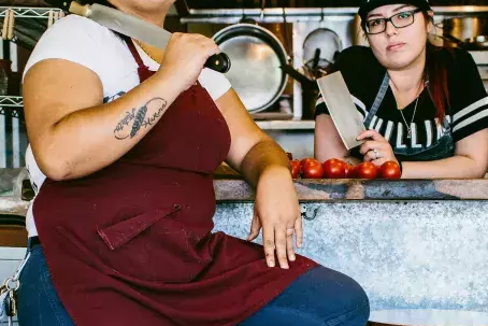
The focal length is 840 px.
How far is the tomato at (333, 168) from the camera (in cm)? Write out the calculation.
Edges: (322, 168), (348, 168)
Real size ≈ 7.6 cm
Size in pixels = 348 - 322 = 26 px
Distance from the camera = focal length · real size / size in pixels = 840 · 7.6 / 26 = 245.5 cm
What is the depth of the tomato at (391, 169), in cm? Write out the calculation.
Edges: (379, 170), (401, 170)
Real size ≈ 6.4 cm
Size in pixels = 401 - 379 = 22 px
Distance from the camera = focal length · real size / size in pixels = 840 · 6.4 / 22 = 244.4 cm
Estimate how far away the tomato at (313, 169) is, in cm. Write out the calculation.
Edges: (301, 168), (323, 168)
Real size ≈ 6.1 cm
Size in pixels = 323 - 301 = 22 px
Distance from the camera = focal length · real size / size in pixels = 840 · 6.1 / 22 = 232.9 cm
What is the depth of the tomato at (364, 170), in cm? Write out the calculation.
Edges: (353, 170), (378, 170)
Real size ≈ 7.2 cm
Size in pixels = 378 - 353 = 25 px
Distance from the camera = focal length · real size / size in pixels = 840 · 7.2 / 25 = 241.9 cm
